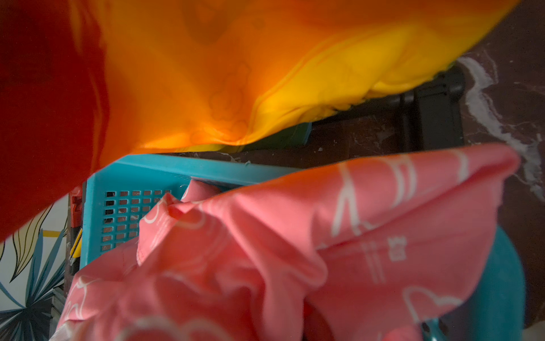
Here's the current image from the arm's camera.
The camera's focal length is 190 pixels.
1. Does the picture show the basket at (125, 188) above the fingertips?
yes
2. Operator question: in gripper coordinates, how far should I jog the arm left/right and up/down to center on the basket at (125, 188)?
19.3 cm to the left / 5.0 cm down
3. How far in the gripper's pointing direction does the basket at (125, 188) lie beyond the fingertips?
about 15.4 cm
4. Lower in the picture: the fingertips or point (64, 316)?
point (64, 316)
